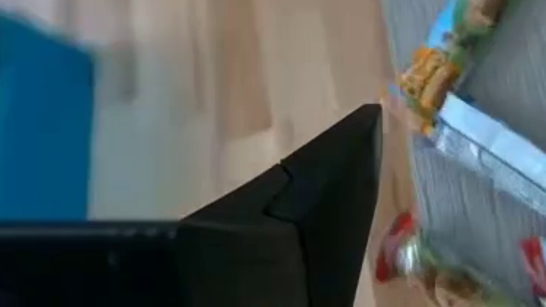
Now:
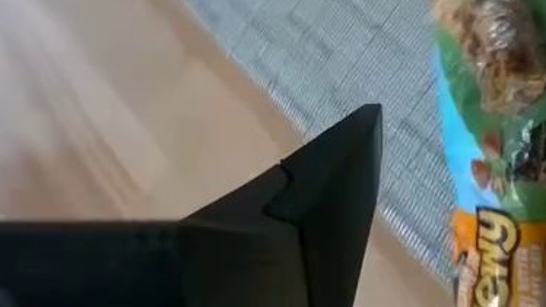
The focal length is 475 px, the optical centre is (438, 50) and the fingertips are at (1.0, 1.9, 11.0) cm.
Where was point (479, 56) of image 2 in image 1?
out of view
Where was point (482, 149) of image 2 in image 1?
[452, 30]
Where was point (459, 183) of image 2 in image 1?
[434, 35]
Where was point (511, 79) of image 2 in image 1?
[479, 14]
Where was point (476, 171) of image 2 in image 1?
[445, 36]
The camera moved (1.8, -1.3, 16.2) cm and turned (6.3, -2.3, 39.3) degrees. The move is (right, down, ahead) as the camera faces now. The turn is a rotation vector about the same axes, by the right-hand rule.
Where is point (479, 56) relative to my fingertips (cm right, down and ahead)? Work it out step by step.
Match in image 1: out of view, so can't triangulate
Depth ≈ 10.8 cm
Right of the camera = (x − centre x) × depth ÷ focal length = (479 − 438) × 10.8 ÷ 475 = 0.9 cm
Down from the camera = (y − centre y) × depth ÷ focal length = (56 − 50) × 10.8 ÷ 475 = 0.1 cm
Offset = (right, down, depth) − fingertips = (0.9, 0.1, 10.8) − (1.0, 1.9, 11.0) = (-0.1, -1.8, -0.2) cm
Is that point where the fingertips would close? maybe
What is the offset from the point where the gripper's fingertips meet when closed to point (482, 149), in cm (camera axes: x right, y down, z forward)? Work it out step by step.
Match in image 1: (452, 30)
Lens distortion: small
Without the rotation = (452, 30) rotated by (-6.3, 2.3, -39.3) degrees = (471, 68)
Shift in y = 68 − 149 = -81 px
Pixels from centre = 68 − 50 = 18 px
Depth = (focal length × move down − pixels from centre × move ahead) ÷ shift = (475 × (-1.3) − 18 × 16.2) ÷ (-81) = (-617.5 − 291.6) ÷ (-81) = -909.1 ÷ (-81) = 11.2 cm
Right of the camera = (x − centre x) × depth ÷ focal length = (482 − 438) × 11.2 ÷ 475 = 1.0 cm
Down from the camera = (y − centre y) × depth ÷ focal length = (149 − 50) × 11.2 ÷ 475 = 2.3 cm
Offset = (right, down, depth) − fingertips = (1.0, 2.3, 11.2) − (1.0, 1.9, 11.0) = (0.0, 0.4, 0.2) cm
Is that point where the fingertips would close? yes
